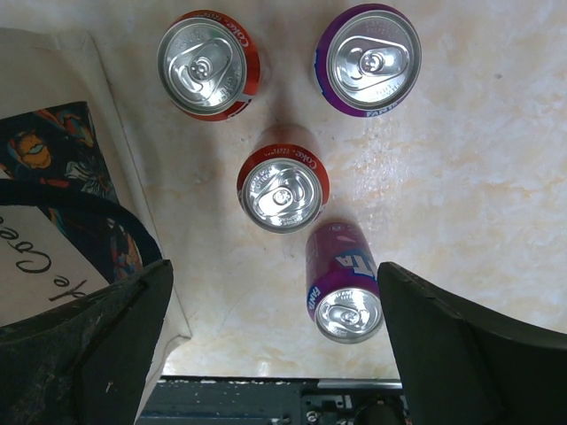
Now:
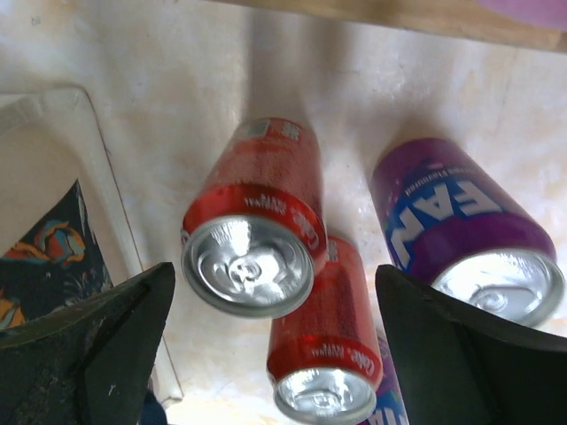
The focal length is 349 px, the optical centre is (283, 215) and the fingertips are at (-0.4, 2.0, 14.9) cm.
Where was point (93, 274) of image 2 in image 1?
[99, 162]
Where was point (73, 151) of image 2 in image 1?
[83, 83]
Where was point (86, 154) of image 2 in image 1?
[93, 86]
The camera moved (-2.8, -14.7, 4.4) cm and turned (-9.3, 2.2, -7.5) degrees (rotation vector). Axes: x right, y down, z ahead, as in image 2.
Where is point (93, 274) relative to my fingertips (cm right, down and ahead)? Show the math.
Match in image 1: (99, 162)
Lens distortion: small
Without the rotation = (99, 162) rotated by (9.3, -2.2, 7.5) degrees = (86, 74)
Disparity in y = 74 - 274 = -200 px
Pixels from centre = 74 - 215 = -141 px
Depth = (focal length * move down - pixels from centre * move ahead) / disparity = (349 * (-14.7) - (-141) * 4.4) / (-200) = (-5130.3 - (-620.4)) / (-200) = -4509.9 / (-200) = 22.5 cm
Right of the camera ~ -12.4 cm
Down from the camera ~ 3.8 cm
Offset = (right, down, depth) - fingertips = (-12.4, 3.8, 22.5) - (-0.4, 2.0, 14.9) = (-12.0, 1.8, 7.6) cm
Is that point where the fingertips would close? no
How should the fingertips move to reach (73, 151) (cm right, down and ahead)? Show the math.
Match in image 1: (83, 83)
Lens distortion: small
Without the rotation = (83, 83) rotated by (9.3, -2.2, 7.5) degrees = (71, -21)
Disparity in y = -21 - 151 = -172 px
Pixels from centre = -21 - 215 = -236 px
Depth = (focal length * move down - pixels from centre * move ahead) / disparity = (349 * (-14.7) - (-236) * 4.4) / (-172) = (-5130.3 - (-1038.4)) / (-172) = -4091.9 / (-172) = 23.8 cm
Right of the camera ~ -14.5 cm
Down from the camera ~ -4.4 cm
Offset = (right, down, depth) - fingertips = (-14.5, -4.4, 23.8) - (-0.4, 2.0, 14.9) = (-14.1, -6.4, 8.9) cm
Is that point where the fingertips would close? no
